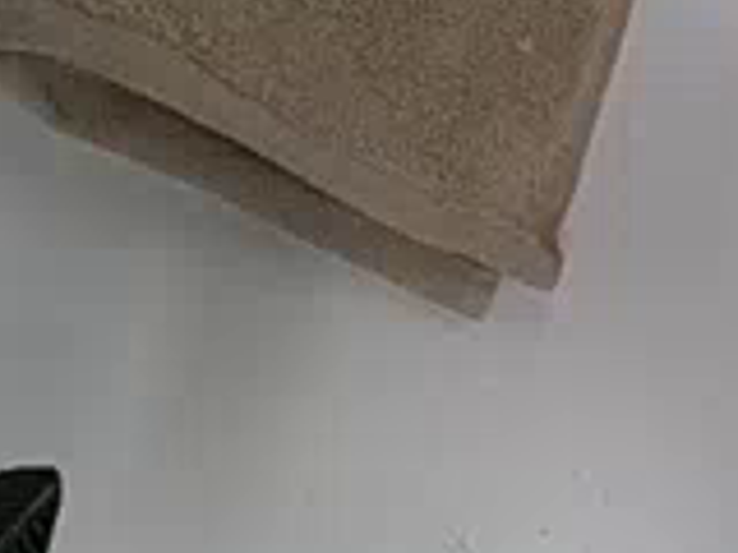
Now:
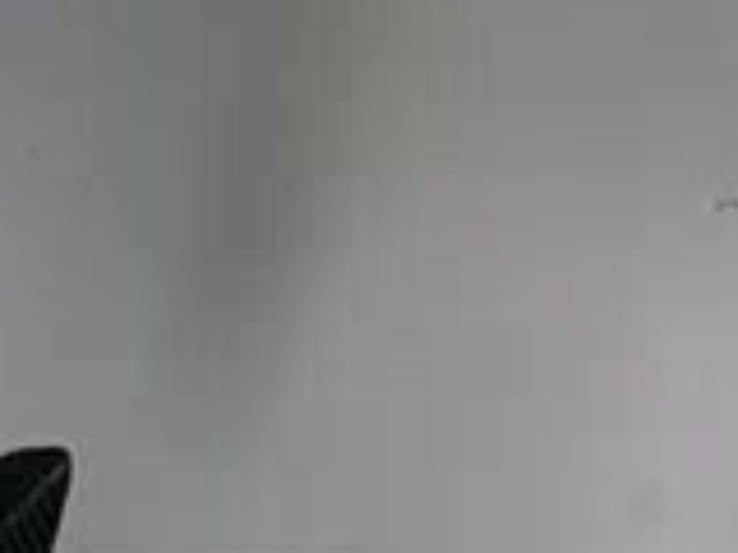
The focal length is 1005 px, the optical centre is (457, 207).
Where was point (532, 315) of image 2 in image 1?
out of view
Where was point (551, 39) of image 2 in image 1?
out of view
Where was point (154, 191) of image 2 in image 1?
out of view
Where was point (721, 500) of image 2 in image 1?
out of view
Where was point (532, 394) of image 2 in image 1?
out of view
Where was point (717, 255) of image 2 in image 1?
out of view
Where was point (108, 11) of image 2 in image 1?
out of view
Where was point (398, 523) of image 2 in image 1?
out of view
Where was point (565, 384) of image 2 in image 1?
out of view
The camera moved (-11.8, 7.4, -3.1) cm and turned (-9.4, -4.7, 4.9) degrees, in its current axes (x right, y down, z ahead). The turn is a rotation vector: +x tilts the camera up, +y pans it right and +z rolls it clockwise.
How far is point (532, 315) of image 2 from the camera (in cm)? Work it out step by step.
In image 1: out of view, so can't triangulate
Depth by eye: about 29.0 cm
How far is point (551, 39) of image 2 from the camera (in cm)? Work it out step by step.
In image 1: out of view, so can't triangulate
Depth by eye: about 28.3 cm
